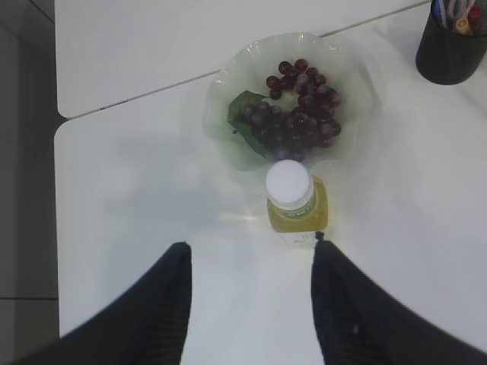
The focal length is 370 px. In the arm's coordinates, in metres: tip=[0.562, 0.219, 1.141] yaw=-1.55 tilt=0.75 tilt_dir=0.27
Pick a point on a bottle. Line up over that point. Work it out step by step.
Bottle: at (297, 194)
Going straight down, the gripper lands at: (314, 299)
Error right in the picture ≈ 0.002 m
Error up in the picture ≈ 0.076 m
Picture right, in the arm's axes = (cos(yaw), sin(yaw)) = (cos(-1.55), sin(-1.55)) = (0.021, -1.000)
Picture up, in the arm's axes = (-sin(yaw), cos(yaw)) = (1.000, 0.021)
Move = error right × picture right + error up × picture up = 0.002 × (0.021, -1.000) + 0.076 × (1.000, 0.021) = (0.076, 0.000) m
New position = tip + move = (0.562, 0.219) + (0.076, 0.000) = (0.638, 0.219) m
Length of the move = √(0.076² + 0.000²) = 0.076 m
Lined up already (within 0.02 m)? 0.076 ≥ 0.02, so no
